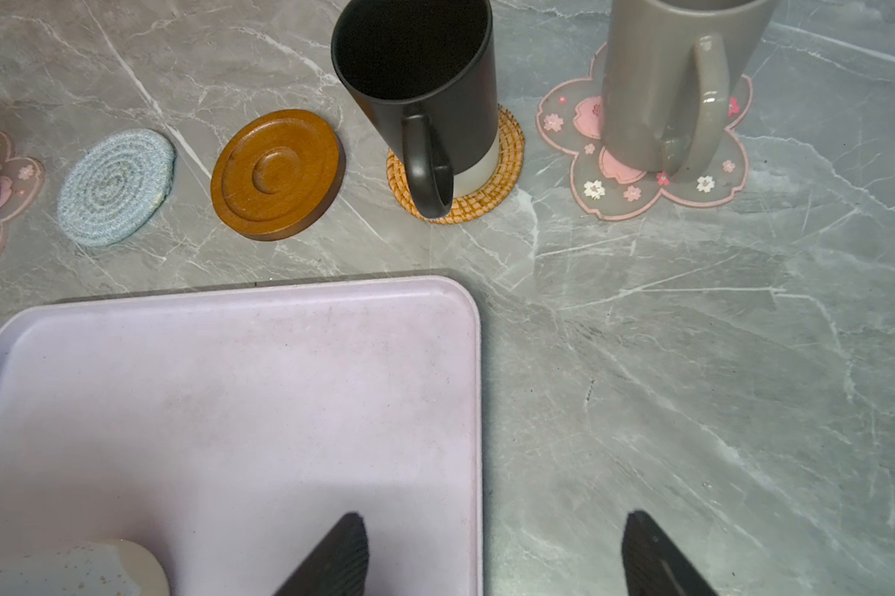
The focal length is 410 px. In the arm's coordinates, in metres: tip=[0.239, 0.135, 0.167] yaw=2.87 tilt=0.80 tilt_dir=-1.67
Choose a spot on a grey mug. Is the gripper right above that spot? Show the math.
Grey mug: pixel (662, 20)
Going straight down, the gripper lands at: (535, 478)
Gap right in the picture ≈ 0.073 m
Gap up in the picture ≈ 0.193 m
Picture right, in the arm's axes = (cos(yaw), sin(yaw)) = (cos(2.87), sin(2.87)) = (-0.963, 0.268)
Picture up, in the arm's axes = (-sin(yaw), cos(yaw)) = (-0.268, -0.963)
Move = gap right · picture right + gap up · picture up = 0.073 · (-0.963, 0.268) + 0.193 · (-0.268, -0.963) = (-0.122, -0.166) m
Target = tip + move = (0.239, 0.135) + (-0.122, -0.166) = (0.117, -0.031) m
Length of the move = √((-0.122)² + (-0.166)²) = 0.206 m
Lined up (within 0.02 m)? 0.206 ≥ 0.02, so no
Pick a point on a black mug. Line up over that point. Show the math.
Black mug: pixel (412, 52)
Going straight down, the gripper lands at: (535, 478)
Gap right in the picture ≈ -0.065 m
Gap up in the picture ≈ 0.242 m
Picture right, in the arm's axes = (cos(yaw), sin(yaw)) = (cos(2.87), sin(2.87)) = (-0.963, 0.268)
Picture up, in the arm's axes = (-sin(yaw), cos(yaw)) = (-0.268, -0.963)
Move = gap right · picture right + gap up · picture up = -0.065 · (-0.963, 0.268) + 0.242 · (-0.268, -0.963) = (-0.002, -0.250) m
Target = tip + move = (0.239, 0.135) + (-0.002, -0.250) = (0.237, -0.115) m
Length of the move = √((-0.002)² + (-0.250)²) = 0.250 m
Lined up to begin with (within 0.02 m)? 0.250 ≥ 0.02, so no
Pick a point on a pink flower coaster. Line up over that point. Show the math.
Pink flower coaster: pixel (614, 192)
Going straight down, the gripper lands at: (535, 478)
Gap right in the picture ≈ 0.062 m
Gap up in the picture ≈ 0.176 m
Picture right, in the arm's axes = (cos(yaw), sin(yaw)) = (cos(2.87), sin(2.87)) = (-0.963, 0.268)
Picture up, in the arm's axes = (-sin(yaw), cos(yaw)) = (-0.268, -0.963)
Move = gap right · picture right + gap up · picture up = 0.062 · (-0.963, 0.268) + 0.176 · (-0.268, -0.963) = (-0.107, -0.153) m
Target = tip + move = (0.239, 0.135) + (-0.107, -0.153) = (0.132, -0.018) m
Length of the move = √((-0.107)² + (-0.153)²) = 0.187 m
Lined up to begin with (within 0.02 m)? 0.187 ≥ 0.02, so no
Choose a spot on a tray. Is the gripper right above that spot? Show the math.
Tray: pixel (186, 423)
Going straight down, the gripper lands at: (535, 478)
Gap right in the picture ≈ -0.238 m
Gap up in the picture ≈ 0.032 m
Picture right, in the arm's axes = (cos(yaw), sin(yaw)) = (cos(2.87), sin(2.87)) = (-0.963, 0.268)
Picture up, in the arm's axes = (-sin(yaw), cos(yaw)) = (-0.268, -0.963)
Move = gap right · picture right + gap up · picture up = -0.238 · (-0.963, 0.268) + 0.032 · (-0.268, -0.963) = (0.221, -0.095) m
Target = tip + move = (0.239, 0.135) + (0.221, -0.095) = (0.460, 0.040) m
Length of the move = √(0.221² + (-0.095)²) = 0.241 m
Lined up (within 0.02 m)? 0.241 ≥ 0.02, so no
